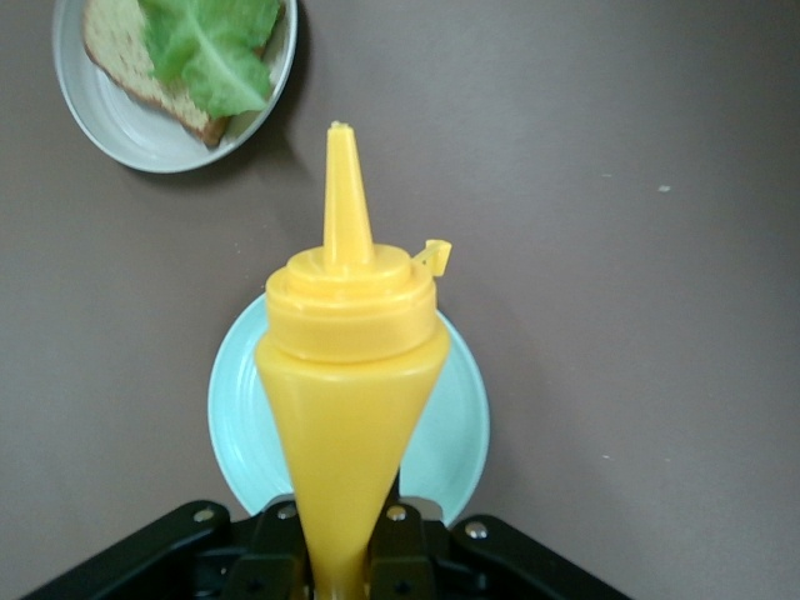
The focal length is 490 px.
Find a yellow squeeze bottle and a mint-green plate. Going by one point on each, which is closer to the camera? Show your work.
Yellow squeeze bottle: at (351, 353), depth ≈ 9.4 cm
Mint-green plate: at (445, 455), depth ≈ 32.6 cm
Compare the depths: 9.4 < 32.6
Closer: yellow squeeze bottle
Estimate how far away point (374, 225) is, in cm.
34.4
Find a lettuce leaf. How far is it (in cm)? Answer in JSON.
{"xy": [201, 43], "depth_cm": 31.5}
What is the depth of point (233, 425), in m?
0.354
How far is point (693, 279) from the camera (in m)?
0.300
